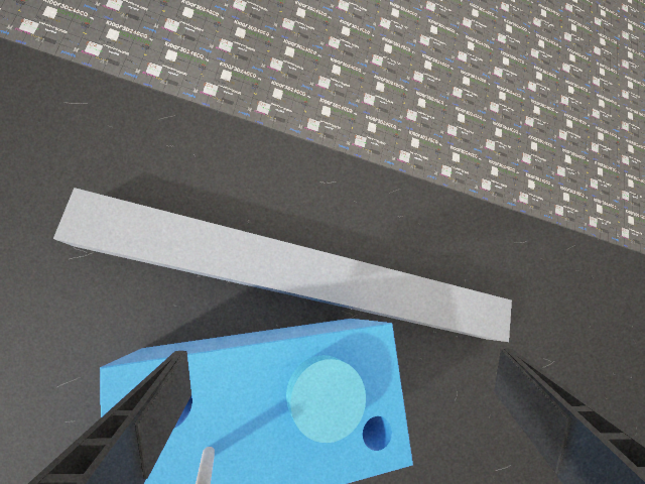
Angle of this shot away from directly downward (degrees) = 18°
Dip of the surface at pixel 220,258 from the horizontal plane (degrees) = 0°
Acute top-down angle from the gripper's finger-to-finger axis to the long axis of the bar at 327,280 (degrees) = 12°
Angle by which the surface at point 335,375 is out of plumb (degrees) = 90°
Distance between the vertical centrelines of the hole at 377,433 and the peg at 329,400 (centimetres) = 3 centimeters
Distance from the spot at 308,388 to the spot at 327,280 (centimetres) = 7 centimeters
